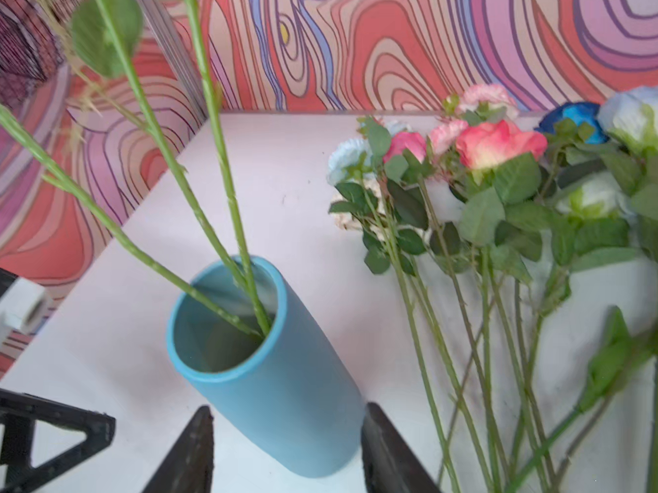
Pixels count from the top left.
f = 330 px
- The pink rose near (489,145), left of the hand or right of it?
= right
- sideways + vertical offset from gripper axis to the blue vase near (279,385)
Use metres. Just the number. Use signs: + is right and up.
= [-0.004, -0.059]
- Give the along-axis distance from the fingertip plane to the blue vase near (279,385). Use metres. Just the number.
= 0.062
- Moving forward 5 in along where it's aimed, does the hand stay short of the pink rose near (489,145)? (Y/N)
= Y
